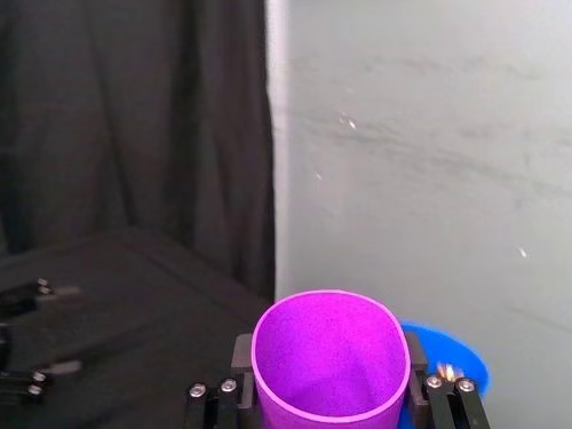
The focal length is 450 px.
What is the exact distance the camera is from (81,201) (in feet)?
2.64

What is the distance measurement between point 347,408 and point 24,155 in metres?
0.73

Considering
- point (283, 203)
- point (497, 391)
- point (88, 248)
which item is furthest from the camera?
point (283, 203)

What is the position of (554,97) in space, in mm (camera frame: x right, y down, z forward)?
(326, -142, 535)

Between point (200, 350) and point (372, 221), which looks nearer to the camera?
point (200, 350)

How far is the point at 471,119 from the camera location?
2.042ft

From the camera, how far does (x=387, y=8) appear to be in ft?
2.23

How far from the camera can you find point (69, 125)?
29.49 inches

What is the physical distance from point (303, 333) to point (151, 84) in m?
0.73

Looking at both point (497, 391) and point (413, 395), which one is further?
point (497, 391)

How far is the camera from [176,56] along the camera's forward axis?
803mm

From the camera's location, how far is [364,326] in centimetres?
16.4

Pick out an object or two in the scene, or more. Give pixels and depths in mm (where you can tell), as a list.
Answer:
- purple cup (328, 368): 173 mm
- blue cup (457, 358)

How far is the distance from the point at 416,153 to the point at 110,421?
549 millimetres

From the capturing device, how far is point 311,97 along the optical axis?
2.817 ft

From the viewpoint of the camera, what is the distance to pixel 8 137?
0.70m

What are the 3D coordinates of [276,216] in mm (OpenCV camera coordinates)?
(-21, 5, 987)

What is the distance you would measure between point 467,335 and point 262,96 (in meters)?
0.57
